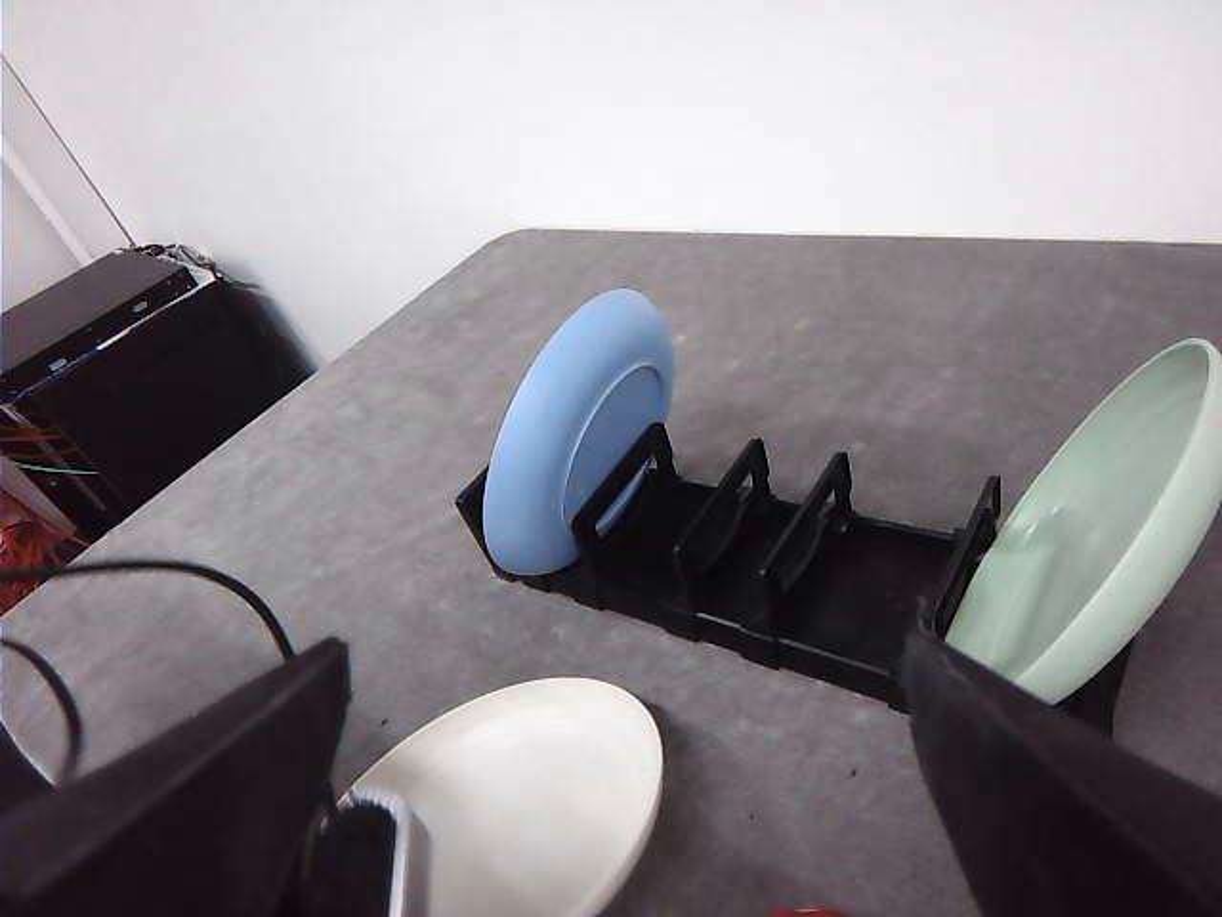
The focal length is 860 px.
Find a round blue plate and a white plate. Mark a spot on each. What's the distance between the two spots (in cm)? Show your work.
Round blue plate: at (596, 386), depth: about 49.2 cm
White plate: at (531, 784), depth: about 48.8 cm
Gap across the image: about 22.7 cm
Depth gap = 49.2 - 48.8 = 0.4 cm
Total distance = sqrt(gap across the image^2 + depth gap^2) = sqrt(22.7^2 + 0.4^2) = 22.7 cm
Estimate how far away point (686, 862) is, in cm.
43.1
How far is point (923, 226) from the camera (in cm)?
80.6
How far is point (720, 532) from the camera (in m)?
0.555
